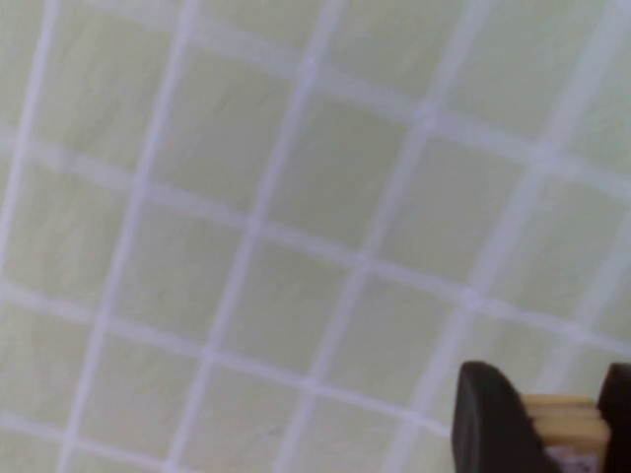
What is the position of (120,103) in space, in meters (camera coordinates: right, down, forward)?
(-0.061, -0.046, 0.191)

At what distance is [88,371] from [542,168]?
0.562 ft

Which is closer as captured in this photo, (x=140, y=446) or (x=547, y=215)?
(x=547, y=215)

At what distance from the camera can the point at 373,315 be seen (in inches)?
8.25

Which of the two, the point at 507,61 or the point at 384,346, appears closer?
the point at 507,61

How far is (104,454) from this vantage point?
0.226 meters

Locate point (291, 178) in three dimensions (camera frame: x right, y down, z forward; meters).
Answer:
(-0.007, -0.023, 0.196)

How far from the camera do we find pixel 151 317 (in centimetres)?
21.1

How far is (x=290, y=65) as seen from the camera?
186 millimetres

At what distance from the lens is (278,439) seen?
22.3cm

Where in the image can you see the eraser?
(564, 420)

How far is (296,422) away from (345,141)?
0.104 meters

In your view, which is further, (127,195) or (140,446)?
(140,446)

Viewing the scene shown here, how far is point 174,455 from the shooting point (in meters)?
0.226

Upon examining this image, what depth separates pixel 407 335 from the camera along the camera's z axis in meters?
0.212

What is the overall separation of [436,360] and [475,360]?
0.014m

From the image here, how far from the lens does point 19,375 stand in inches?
8.59

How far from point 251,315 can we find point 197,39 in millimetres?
92
